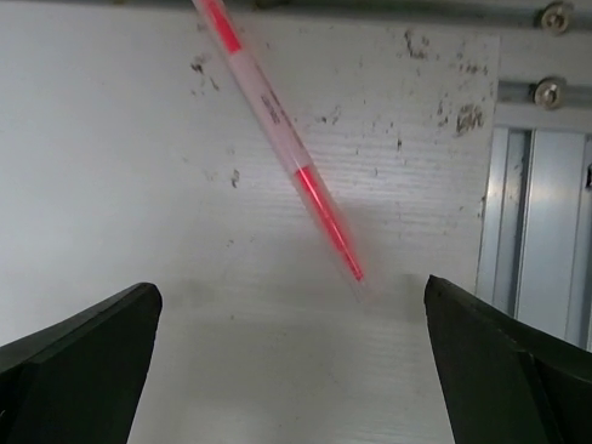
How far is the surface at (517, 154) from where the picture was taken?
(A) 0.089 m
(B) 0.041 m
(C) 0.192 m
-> C
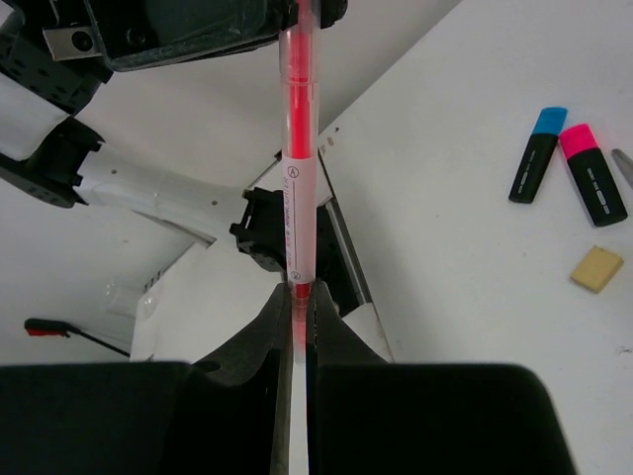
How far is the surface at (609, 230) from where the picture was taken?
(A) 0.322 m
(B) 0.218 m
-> A
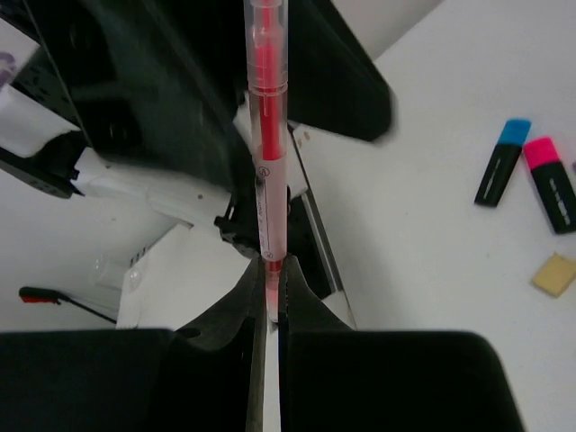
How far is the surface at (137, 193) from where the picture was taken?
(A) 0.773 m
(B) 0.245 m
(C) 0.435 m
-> C
